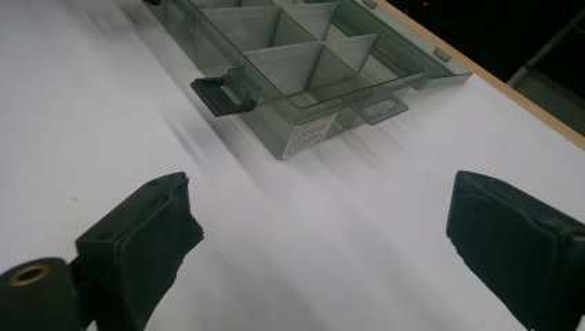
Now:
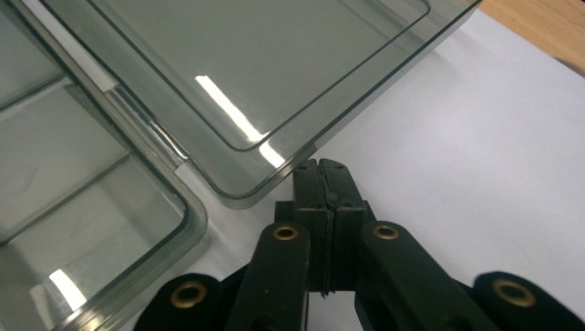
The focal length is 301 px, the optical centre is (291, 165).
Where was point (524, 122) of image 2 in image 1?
[502, 114]
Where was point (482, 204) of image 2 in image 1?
[490, 132]
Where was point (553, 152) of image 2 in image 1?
[515, 126]
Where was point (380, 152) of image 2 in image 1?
[447, 106]
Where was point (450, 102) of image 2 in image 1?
[471, 100]
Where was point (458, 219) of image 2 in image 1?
[481, 133]
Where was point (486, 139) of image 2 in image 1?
[487, 115]
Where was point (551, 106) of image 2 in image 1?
[512, 113]
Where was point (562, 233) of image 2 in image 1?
[522, 149]
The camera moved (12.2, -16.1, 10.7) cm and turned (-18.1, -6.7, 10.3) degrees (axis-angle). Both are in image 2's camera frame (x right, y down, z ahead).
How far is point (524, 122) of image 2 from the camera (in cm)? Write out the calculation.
Same point in image 1: (502, 114)
Lens distortion: small
Corrected for the turn = (502, 114) rotated by (18.1, 6.7, -10.3) degrees = (571, -58)
Parallax in y = -58 - 122 = -180 px
Pixels from centre = -58 - 165 = -223 px
Depth = (focal length * move down - pixels from centre * move ahead) / parallax = (301 * (-16.1) - (-223) * 10.7) / (-180) = (-4846.1 - (-2386.1)) / (-180) = -2460 / (-180) = 13.7 cm
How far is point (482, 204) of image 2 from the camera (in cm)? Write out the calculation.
Same point in image 1: (490, 132)
Lens distortion: small
Corrected for the turn = (490, 132) rotated by (18.1, 6.7, -10.3) degrees = (553, -28)
Parallax in y = -28 - 204 = -232 px
Pixels from centre = -28 - 165 = -193 px
Depth = (focal length * move down - pixels from centre * move ahead) / parallax = (301 * (-16.1) - (-193) * 10.7) / (-232) = (-4846.1 - (-2065.1)) / (-232) = -2781 / (-232) = 12.0 cm
